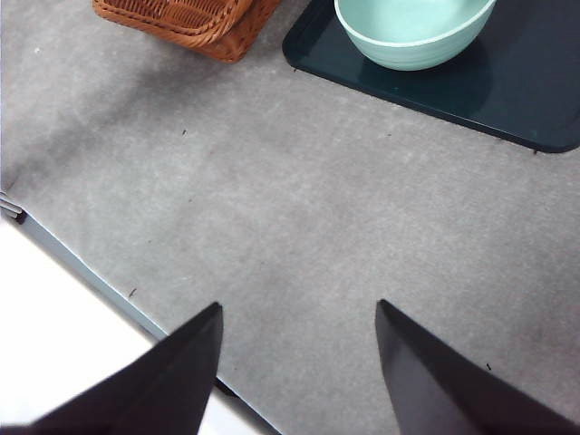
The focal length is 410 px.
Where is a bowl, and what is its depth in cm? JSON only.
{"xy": [411, 32], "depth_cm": 35.3}
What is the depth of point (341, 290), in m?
0.29
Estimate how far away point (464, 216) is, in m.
0.29
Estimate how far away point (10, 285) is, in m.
0.39
